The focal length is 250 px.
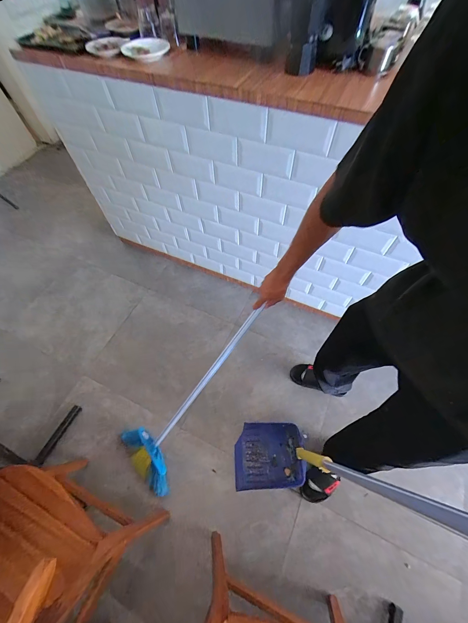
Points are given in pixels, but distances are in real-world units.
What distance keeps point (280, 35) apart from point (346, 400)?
1350 millimetres

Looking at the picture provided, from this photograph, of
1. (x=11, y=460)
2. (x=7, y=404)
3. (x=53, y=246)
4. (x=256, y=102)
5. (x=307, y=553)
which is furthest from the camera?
(x=53, y=246)

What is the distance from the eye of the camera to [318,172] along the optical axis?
2.615 ft

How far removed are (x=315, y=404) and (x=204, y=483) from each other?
60.3 centimetres

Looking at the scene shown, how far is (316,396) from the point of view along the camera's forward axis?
1.235m

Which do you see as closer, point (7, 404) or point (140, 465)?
point (140, 465)

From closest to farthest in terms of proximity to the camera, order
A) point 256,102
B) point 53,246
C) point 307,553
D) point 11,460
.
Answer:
point 256,102 < point 307,553 < point 11,460 < point 53,246

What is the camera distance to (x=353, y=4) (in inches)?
28.27

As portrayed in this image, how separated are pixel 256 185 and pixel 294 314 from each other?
2.466 ft

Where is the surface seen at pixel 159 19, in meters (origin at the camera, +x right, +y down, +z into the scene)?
(-0.232, -0.903, 0.789)

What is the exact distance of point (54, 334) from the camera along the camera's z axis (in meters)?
1.551

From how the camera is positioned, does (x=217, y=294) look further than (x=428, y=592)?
Yes

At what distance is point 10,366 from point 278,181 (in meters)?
1.757

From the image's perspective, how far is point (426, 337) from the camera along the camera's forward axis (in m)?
0.431

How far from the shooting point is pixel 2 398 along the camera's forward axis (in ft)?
4.307

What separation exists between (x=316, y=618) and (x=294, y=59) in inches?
70.56

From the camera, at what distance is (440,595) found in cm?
92.9

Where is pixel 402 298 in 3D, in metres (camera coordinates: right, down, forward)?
(0.307, -0.023, 0.465)

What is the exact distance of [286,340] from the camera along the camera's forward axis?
1.432 meters

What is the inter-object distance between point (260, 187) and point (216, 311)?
2.546 feet

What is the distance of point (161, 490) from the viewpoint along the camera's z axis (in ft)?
3.426

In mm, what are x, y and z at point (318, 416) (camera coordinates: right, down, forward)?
(396, 496, 1200)

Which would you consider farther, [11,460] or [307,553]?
[11,460]
